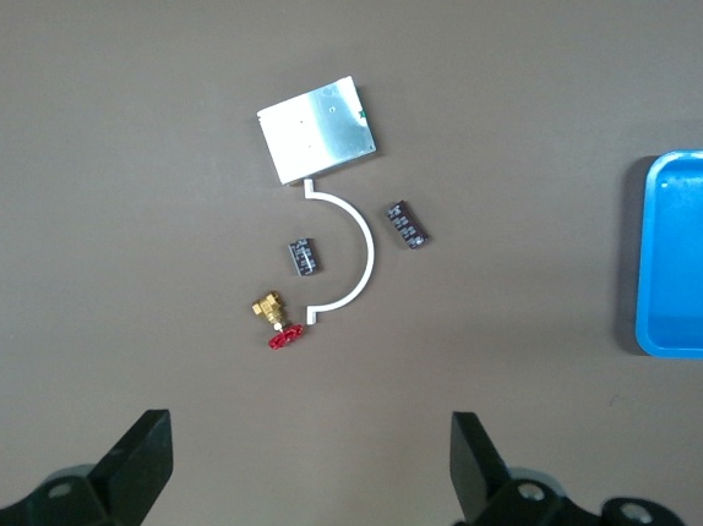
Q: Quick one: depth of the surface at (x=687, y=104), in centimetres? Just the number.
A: 60.9
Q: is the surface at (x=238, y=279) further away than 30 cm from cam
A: yes
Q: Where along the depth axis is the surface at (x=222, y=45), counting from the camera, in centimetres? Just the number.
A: 63.6
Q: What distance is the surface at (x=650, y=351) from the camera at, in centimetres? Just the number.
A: 61.7
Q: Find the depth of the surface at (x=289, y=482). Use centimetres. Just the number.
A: 70.3
